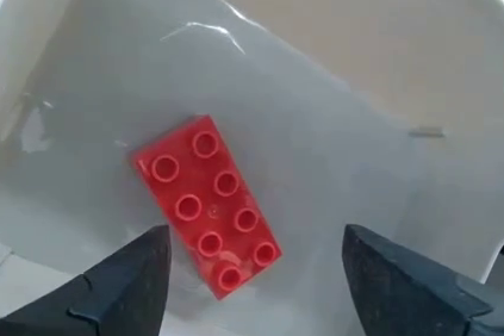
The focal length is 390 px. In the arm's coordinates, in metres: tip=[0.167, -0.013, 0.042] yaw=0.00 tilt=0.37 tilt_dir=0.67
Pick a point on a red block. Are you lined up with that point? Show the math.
Red block: pixel (186, 166)
Spot straight below the gripper: (220, 209)
Error right in the picture ≈ -0.013 m
Error up in the picture ≈ 0.017 m
Picture right, in the arm's axes = (cos(yaw), sin(yaw)) = (cos(0.00), sin(0.00)) = (1.000, 0.000)
Picture up, in the arm's axes = (-sin(yaw), cos(yaw)) = (0.000, 1.000)
Move = error right × picture right + error up × picture up = -0.013 × (1.000, 0.000) + 0.017 × (0.000, 1.000) = (-0.013, 0.017) m
Goal = tip + move = (0.167, -0.013) + (-0.013, 0.017) = (0.154, 0.004) m
Length of the move = √((-0.013)² + 0.017²) = 0.021 m
Lined up (within 0.02 m)? 0.021 ≥ 0.02, so no
